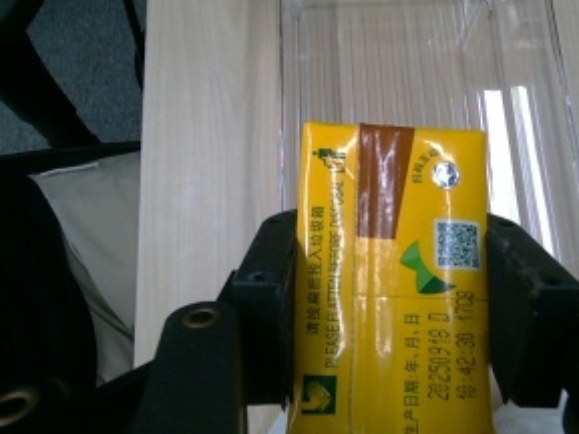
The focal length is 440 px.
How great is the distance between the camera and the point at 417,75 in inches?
12.22

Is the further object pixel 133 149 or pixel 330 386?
pixel 133 149

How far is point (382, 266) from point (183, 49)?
0.999 feet

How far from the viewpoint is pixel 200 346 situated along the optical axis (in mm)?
62

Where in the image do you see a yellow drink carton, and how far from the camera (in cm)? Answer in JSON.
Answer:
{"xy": [391, 280], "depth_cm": 8.2}

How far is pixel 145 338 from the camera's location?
0.293 meters

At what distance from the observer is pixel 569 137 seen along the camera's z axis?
286 mm

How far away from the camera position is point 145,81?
33.5cm

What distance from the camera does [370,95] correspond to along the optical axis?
1.021ft

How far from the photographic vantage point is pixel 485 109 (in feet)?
0.978

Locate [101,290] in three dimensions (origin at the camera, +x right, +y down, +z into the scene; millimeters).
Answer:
(-161, 64, 402)

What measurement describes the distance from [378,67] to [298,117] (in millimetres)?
71

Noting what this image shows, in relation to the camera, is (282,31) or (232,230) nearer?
(232,230)

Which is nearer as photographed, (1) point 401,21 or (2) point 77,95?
(1) point 401,21

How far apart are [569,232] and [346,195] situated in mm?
258

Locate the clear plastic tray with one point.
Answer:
(559, 171)

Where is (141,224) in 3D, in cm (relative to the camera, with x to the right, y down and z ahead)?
(-9.9, 0.5, 31.1)

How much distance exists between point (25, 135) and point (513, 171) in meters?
1.120

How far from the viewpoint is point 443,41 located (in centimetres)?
31.4
